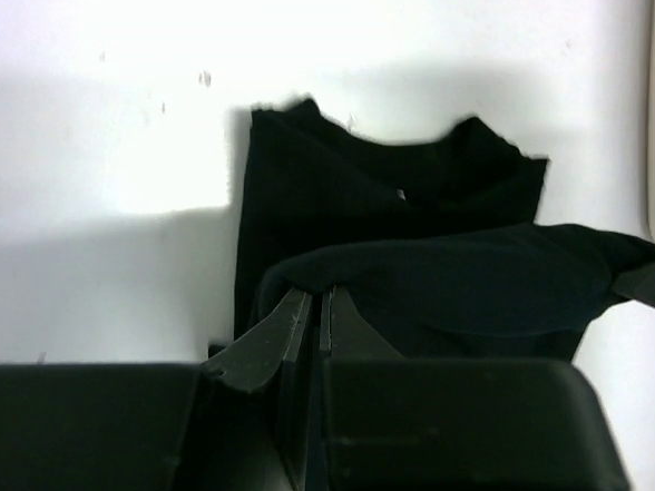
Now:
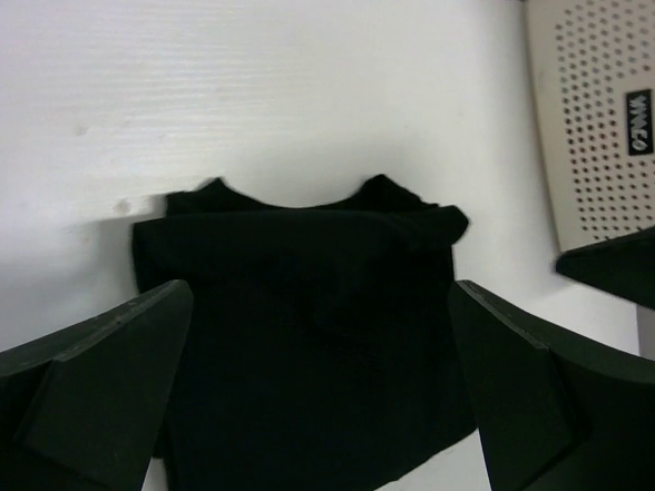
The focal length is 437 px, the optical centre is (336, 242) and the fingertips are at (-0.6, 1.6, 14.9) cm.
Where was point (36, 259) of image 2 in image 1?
[111, 120]
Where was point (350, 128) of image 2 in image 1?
[448, 55]
